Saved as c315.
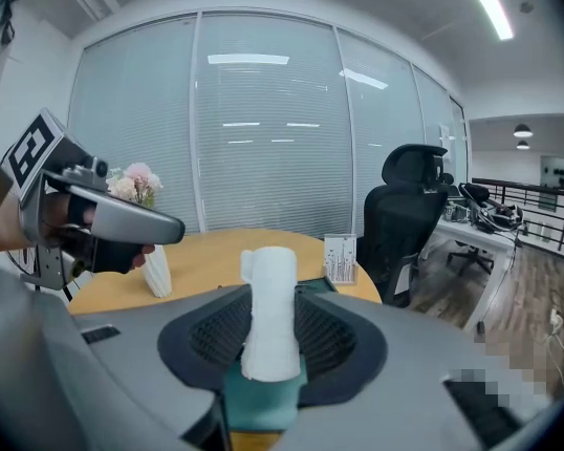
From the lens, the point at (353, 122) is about 1034 millimetres away.
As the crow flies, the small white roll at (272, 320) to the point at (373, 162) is 1451 millimetres.
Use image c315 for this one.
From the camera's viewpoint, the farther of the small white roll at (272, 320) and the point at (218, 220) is the point at (218, 220).
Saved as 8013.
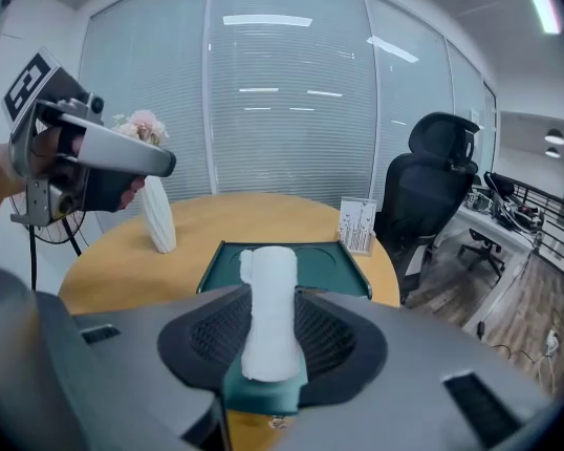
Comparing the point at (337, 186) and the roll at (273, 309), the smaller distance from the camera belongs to the roll at (273, 309).
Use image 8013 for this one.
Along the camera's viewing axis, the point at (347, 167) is 1019 millimetres out.
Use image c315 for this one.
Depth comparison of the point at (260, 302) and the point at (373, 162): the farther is the point at (373, 162).
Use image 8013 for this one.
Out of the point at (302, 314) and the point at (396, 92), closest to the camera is the point at (302, 314).
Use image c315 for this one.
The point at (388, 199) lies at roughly 527 millimetres from the camera.
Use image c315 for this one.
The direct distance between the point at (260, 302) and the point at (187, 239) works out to 893 millimetres.
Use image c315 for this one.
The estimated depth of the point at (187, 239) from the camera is 825 millimetres.
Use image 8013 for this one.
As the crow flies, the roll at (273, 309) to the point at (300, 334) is 26 millimetres.
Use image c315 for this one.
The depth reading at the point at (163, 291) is 373 millimetres.
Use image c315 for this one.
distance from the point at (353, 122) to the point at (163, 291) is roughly 1502 millimetres
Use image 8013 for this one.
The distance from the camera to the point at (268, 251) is 120 millimetres.
